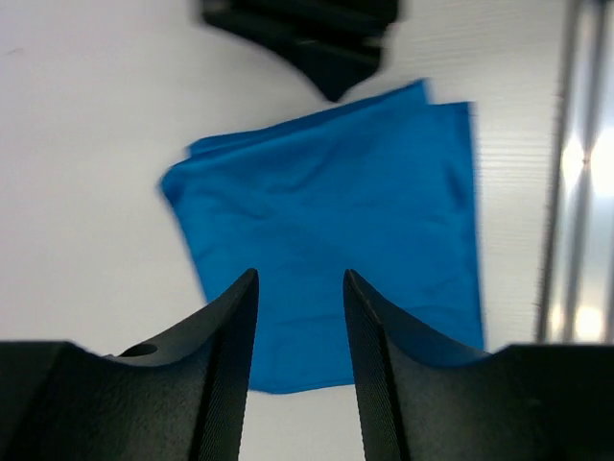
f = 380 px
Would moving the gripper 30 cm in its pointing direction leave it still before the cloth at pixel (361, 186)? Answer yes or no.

no

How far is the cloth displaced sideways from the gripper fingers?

right by 5.0 cm

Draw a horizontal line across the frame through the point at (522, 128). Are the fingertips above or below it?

below

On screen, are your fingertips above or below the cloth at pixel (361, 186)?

below

